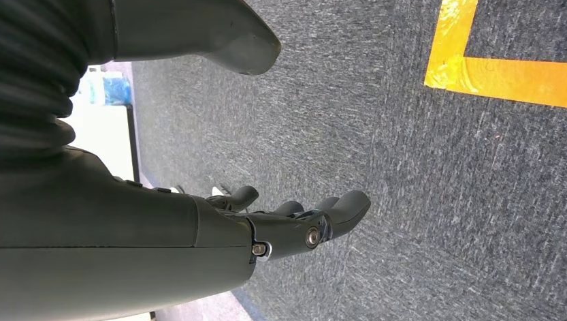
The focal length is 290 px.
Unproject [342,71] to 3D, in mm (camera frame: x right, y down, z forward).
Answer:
(95, -144, 475)

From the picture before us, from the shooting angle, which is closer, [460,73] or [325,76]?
[460,73]

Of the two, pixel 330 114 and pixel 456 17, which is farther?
pixel 330 114

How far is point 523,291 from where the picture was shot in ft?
1.038

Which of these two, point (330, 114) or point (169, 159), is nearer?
point (330, 114)

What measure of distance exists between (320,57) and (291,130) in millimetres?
150

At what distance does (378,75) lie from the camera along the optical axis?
1.397 ft

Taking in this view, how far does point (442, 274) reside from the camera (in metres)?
0.384

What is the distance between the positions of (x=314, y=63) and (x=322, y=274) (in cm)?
40.1

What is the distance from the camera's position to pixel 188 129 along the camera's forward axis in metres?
0.992

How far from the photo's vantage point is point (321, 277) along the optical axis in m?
0.575

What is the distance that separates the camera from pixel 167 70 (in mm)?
1087

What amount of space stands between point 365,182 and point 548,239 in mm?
224

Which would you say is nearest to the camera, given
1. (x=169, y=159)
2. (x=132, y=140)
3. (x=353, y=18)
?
(x=353, y=18)

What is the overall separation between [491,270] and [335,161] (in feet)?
0.857

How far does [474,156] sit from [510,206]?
65 mm

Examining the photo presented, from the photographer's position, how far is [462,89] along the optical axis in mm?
343

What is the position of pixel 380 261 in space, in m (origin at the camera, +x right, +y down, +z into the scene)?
(0.154, 0.159, 0.460)

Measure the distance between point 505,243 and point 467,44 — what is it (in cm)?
23.0

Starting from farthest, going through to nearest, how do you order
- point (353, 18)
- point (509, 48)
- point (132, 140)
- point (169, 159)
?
point (132, 140) → point (169, 159) → point (353, 18) → point (509, 48)

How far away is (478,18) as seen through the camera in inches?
12.79

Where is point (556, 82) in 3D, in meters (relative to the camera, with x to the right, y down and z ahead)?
(0.262, -0.075, 0.280)

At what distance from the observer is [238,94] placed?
28.67 inches
